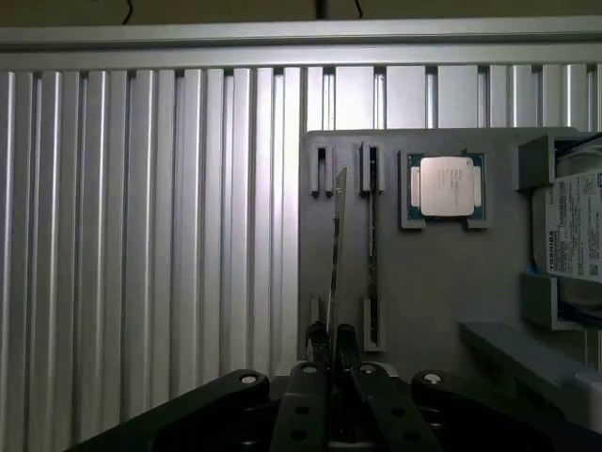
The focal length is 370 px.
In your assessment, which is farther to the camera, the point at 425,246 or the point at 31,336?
the point at 31,336

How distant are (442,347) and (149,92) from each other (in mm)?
300

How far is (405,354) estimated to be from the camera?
0.270 metres

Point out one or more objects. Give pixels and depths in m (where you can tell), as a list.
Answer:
- gray tray [442, 282]: 0.270 m
- thin ram [335, 250]

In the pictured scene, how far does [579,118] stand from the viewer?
10.89 inches

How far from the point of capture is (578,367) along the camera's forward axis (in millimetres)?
165

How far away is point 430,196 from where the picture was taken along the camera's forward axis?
0.851ft

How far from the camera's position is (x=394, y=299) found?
0.272 meters

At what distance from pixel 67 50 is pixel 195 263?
209 mm

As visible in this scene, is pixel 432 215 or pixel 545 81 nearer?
pixel 432 215

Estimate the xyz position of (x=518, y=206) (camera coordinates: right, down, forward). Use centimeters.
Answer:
(15.9, -1.7, 26.8)

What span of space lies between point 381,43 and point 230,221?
0.606ft

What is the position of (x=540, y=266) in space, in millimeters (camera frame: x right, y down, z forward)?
(164, 25, 250)

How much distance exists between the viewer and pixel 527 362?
18.4 centimetres

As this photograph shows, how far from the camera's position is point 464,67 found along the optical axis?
0.928 ft

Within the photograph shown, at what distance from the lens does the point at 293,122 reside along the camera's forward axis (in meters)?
0.290

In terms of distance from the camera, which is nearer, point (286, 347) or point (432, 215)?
point (432, 215)

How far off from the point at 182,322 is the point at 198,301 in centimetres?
2.1
